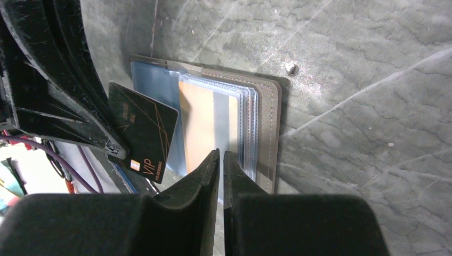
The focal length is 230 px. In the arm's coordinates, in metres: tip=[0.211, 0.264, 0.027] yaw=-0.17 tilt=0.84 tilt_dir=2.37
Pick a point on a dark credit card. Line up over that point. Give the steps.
Dark credit card: at (145, 118)
Going straight down, the gripper lands at: (239, 146)
Offset right in the image ≈ -0.063 m
Offset up in the image ≈ 0.014 m
Image right, in the arm's axes = (cos(yaw), sin(yaw)) = (cos(-0.17), sin(-0.17)) = (0.986, -0.169)
Image up, in the arm's axes = (-sin(yaw), cos(yaw)) = (0.169, 0.986)
Move = offset right * image right + offset up * image up = -0.063 * (0.986, -0.169) + 0.014 * (0.169, 0.986) = (-0.060, 0.024) m
Target = tip + move = (0.211, 0.264) + (-0.060, 0.024) = (0.151, 0.288) m
Length of the move = sqrt((-0.060)^2 + 0.024^2) = 0.065 m
Lined up before moving (within 0.02 m)? 0.065 >= 0.02, so no
